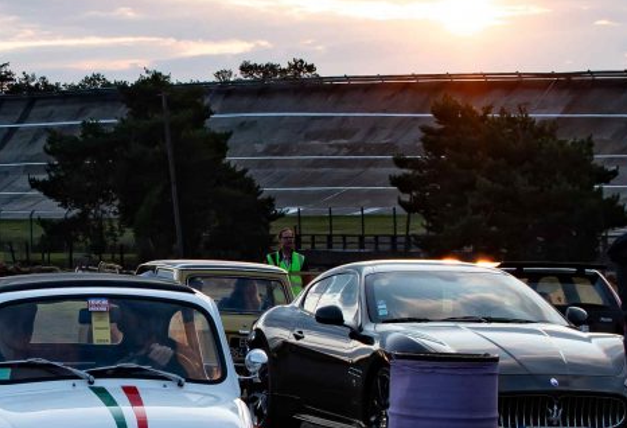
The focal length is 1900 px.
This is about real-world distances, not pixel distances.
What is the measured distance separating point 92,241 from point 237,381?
66237mm

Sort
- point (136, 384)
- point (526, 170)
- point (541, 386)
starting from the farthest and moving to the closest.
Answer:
point (526, 170) → point (541, 386) → point (136, 384)

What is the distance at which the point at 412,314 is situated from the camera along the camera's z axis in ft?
53.2

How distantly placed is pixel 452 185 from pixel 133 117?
15320 mm

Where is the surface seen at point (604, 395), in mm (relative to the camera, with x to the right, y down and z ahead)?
(2293, 1425, 14922)

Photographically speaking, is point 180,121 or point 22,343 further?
point 180,121

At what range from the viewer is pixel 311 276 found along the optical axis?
38.6 m

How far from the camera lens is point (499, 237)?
5848 cm

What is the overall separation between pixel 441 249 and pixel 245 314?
41.1 m

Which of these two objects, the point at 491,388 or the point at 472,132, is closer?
the point at 491,388

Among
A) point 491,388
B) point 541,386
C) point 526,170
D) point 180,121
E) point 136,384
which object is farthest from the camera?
point 180,121

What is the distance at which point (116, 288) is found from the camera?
31.8ft

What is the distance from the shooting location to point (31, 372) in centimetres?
936

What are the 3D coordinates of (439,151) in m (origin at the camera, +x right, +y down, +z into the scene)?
(4.45, -2.21, 67.30)

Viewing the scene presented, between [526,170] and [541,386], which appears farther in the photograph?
[526,170]

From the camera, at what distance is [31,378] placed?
9308 millimetres

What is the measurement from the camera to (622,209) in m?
59.3

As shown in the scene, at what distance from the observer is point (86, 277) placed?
985 cm

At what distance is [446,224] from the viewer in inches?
2483

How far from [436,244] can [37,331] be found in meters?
52.4

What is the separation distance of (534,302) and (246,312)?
12.4 feet

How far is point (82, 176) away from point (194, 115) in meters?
5.65

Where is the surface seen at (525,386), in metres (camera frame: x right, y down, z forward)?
(1.66, 1.35, 14.80)
